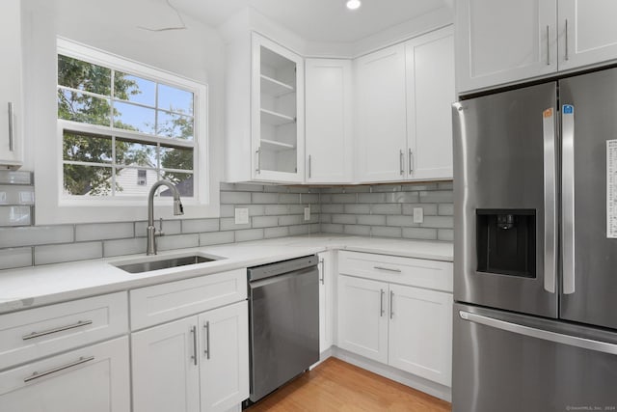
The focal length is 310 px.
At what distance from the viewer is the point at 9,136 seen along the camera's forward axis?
1230mm

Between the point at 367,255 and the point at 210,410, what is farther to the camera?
the point at 367,255

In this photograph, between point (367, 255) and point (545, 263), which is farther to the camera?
point (367, 255)

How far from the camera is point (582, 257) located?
128 centimetres

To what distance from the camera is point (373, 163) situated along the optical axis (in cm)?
250

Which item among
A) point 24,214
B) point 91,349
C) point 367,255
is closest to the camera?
point 91,349

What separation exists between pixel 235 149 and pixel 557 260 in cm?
201

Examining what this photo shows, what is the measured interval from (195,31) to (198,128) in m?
0.68

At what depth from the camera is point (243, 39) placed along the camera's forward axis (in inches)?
87.7

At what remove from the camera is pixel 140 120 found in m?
2.06

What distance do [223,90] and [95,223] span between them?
1304 mm

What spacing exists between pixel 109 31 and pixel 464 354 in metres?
2.69

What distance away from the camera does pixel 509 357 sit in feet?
4.78

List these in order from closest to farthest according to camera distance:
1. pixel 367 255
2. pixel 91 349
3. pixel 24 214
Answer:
pixel 91 349
pixel 24 214
pixel 367 255

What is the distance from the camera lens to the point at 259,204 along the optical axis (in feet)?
8.86

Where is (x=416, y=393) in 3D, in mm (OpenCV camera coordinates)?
(711, 1226, 2025)

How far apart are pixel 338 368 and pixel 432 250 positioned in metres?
1.13

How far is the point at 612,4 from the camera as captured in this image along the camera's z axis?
126 cm

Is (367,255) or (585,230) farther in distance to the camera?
(367,255)

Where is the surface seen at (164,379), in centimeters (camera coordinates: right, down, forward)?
(-67, 80, 143)

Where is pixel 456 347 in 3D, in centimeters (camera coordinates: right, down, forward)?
(78, 75, 163)

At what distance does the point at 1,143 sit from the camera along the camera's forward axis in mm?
1212

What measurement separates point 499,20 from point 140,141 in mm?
2174
